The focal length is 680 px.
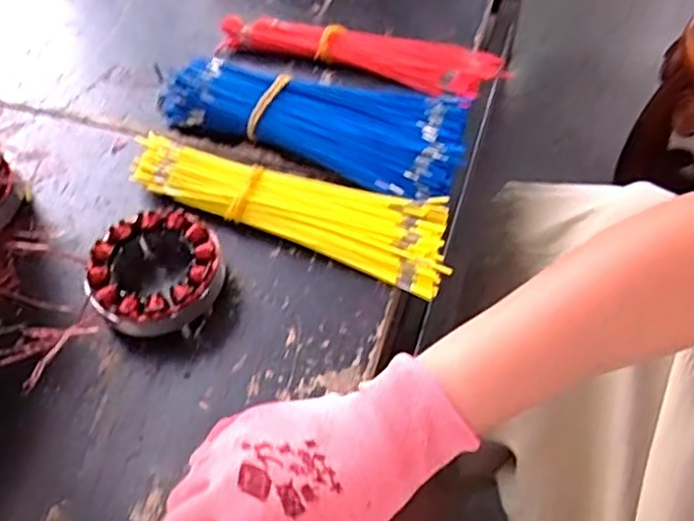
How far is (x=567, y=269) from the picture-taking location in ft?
1.113

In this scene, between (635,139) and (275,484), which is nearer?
(275,484)

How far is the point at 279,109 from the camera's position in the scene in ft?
1.743

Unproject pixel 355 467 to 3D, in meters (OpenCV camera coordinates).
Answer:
(0.004, 0.089, 0.296)

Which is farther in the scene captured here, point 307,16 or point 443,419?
point 307,16

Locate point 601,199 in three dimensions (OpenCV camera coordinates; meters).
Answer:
(0.201, -0.048, 0.539)

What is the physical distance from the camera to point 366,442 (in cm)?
30.1

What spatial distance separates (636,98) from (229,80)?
1.026 metres

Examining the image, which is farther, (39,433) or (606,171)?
(606,171)

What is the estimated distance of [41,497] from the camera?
39.0 cm

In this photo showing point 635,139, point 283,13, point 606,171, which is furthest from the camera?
point 606,171

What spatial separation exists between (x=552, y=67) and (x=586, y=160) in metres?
0.205

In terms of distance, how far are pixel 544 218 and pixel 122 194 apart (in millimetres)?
339

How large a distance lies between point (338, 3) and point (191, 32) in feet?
0.469

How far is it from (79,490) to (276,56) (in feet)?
1.291

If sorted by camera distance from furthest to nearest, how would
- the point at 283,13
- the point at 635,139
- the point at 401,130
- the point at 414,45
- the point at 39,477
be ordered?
the point at 635,139 > the point at 283,13 > the point at 414,45 > the point at 401,130 > the point at 39,477

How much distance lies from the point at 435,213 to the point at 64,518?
30.0 cm

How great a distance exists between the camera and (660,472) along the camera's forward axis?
44.7 centimetres

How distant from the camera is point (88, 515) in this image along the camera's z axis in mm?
383

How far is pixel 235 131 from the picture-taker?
0.539m

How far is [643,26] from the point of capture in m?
1.809

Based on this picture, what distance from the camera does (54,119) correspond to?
1.856 ft

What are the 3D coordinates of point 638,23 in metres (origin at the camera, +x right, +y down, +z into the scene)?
(0.769, -0.626, 1.805)
